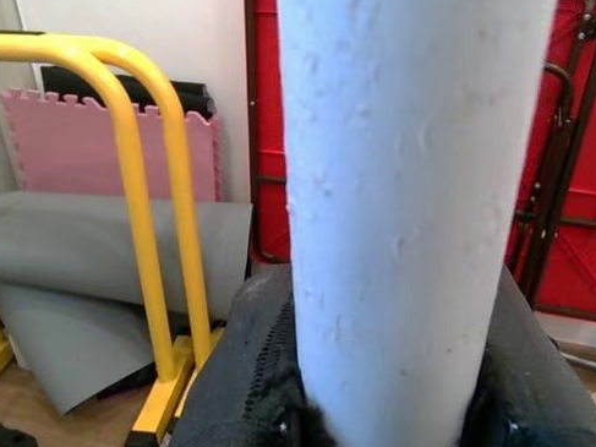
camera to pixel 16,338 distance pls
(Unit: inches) 38.4 in.
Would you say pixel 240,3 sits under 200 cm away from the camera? Yes.
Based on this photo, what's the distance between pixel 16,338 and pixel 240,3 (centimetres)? 79.3 cm.
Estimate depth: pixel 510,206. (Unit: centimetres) 6.5 cm.
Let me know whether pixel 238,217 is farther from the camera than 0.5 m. Yes.
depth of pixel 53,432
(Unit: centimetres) 97.0 cm.
